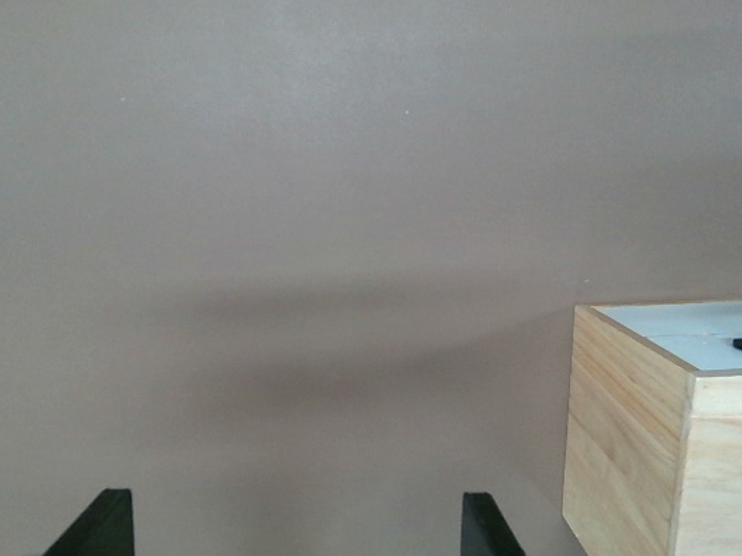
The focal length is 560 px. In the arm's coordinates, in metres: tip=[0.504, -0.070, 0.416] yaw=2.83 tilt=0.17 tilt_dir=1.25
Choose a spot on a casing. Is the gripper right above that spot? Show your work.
Casing: at (676, 461)
Going straight down, the gripper lands at: (325, 246)
Error right in the picture ≈ 0.267 m
Error up in the picture ≈ -0.136 m
Picture right, in the arm's axes = (cos(yaw), sin(yaw)) = (cos(2.83), sin(2.83)) = (-0.952, 0.307)
Picture up, in the arm's axes = (-sin(yaw), cos(yaw)) = (-0.307, -0.952)
Move = error right * picture right + error up * picture up = 0.267 * (-0.952, 0.307) + (-0.136) * (-0.307, -0.952) = (-0.212, 0.211) m
Goal = tip + move = (0.504, -0.070) + (-0.212, 0.211) = (0.292, 0.141) m
Distance to move = sqrt((-0.212)^2 + 0.211^2) = 0.299 m
Lined up (within 0.02 m)? 0.299 >= 0.02, so no
